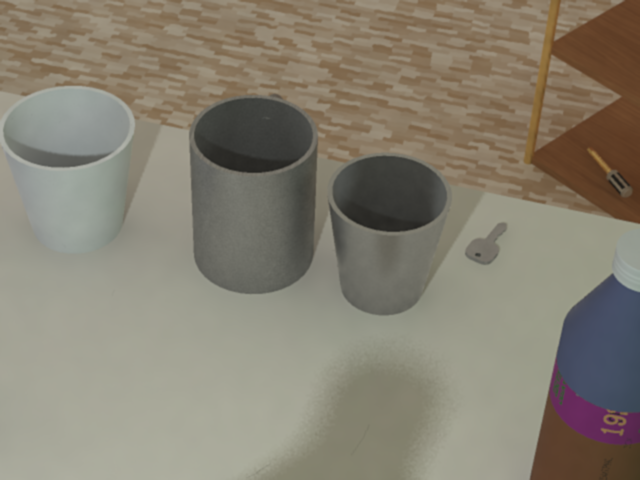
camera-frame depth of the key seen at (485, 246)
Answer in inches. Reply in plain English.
The camera is 37.2 inches from the key seen at (485, 246).
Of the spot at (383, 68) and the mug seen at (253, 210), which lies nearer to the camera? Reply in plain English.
Closer: the mug seen at (253, 210)
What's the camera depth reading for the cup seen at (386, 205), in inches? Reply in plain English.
Roughly 35.9 inches.
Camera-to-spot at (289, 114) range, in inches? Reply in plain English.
Somewhere near 35.4 inches.
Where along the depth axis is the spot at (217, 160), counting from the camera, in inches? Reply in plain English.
That's 36.3 inches.
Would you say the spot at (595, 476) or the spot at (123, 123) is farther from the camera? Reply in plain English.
Probably the spot at (123, 123).
